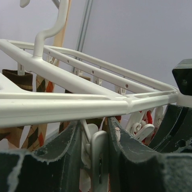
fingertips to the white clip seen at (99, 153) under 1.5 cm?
No.
